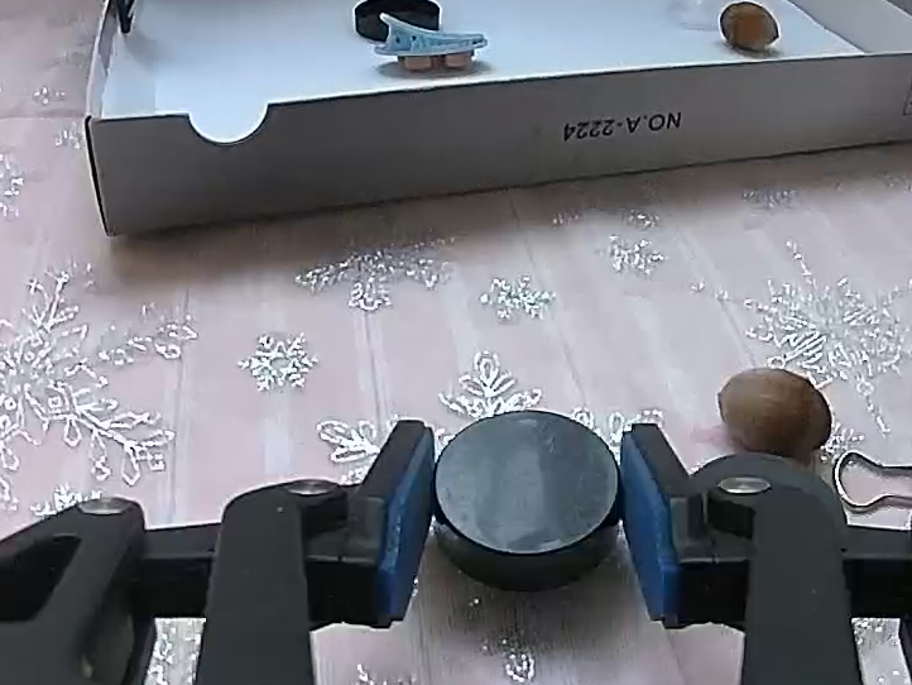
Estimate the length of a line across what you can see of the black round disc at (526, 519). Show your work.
Physical size ≈ 3.0 cm
Edges: (524, 591), (530, 410)
Size in pixels = √((530 − 524)² + (591 − 410)²) = 181 px
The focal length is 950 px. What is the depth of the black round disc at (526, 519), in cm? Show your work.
Distance from the camera = focal length × physical size ÷ size in pixels = 950 × 3.0 ÷ 181 = 15.7 cm
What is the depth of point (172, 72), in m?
0.326
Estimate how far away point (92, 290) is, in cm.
22.3
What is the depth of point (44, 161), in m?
0.272
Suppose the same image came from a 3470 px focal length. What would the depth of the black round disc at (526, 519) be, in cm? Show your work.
Distance from the camera = focal length × physical size ÷ size in pixels = 3470 × 3.0 ÷ 181 = 57.5 cm
